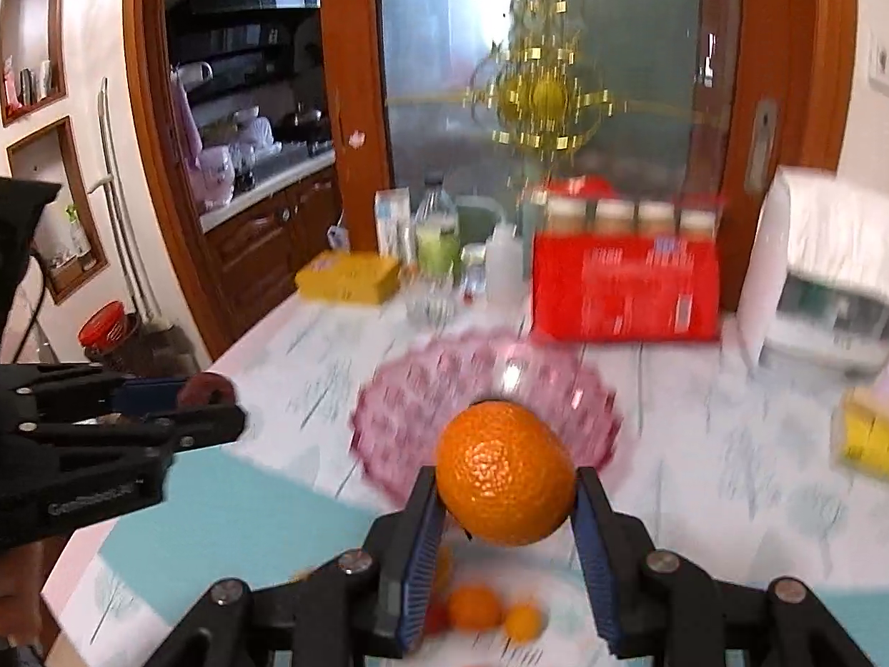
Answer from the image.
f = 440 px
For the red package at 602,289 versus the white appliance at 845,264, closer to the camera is the white appliance.
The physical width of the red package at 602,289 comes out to 0.15 m.
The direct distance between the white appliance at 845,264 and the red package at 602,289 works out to 0.33 m.
